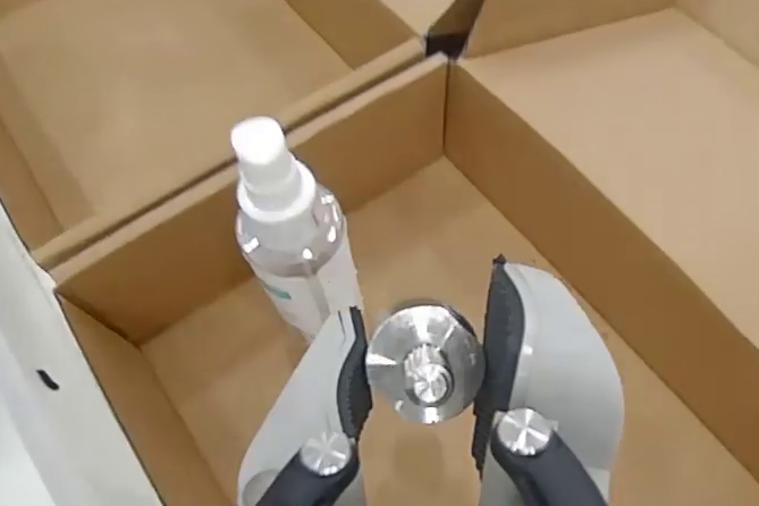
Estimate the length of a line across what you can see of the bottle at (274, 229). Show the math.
Actual span ≈ 3.7 cm
Edges: (241, 250), (333, 195)
Span in the image = √((333 − 241)² + (250 − 195)²) = 107 px
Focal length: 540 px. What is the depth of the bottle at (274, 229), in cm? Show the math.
Distance = focal length × actual span ÷ span in the image = 540 × 3.7 ÷ 107 = 18.7 cm
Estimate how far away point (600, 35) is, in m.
0.315
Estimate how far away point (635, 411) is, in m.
0.266
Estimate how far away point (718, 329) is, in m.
0.225
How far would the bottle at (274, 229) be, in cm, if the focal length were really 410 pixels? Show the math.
Distance = focal length × actual span ÷ span in the image = 410 × 3.7 ÷ 107 = 14.2 cm
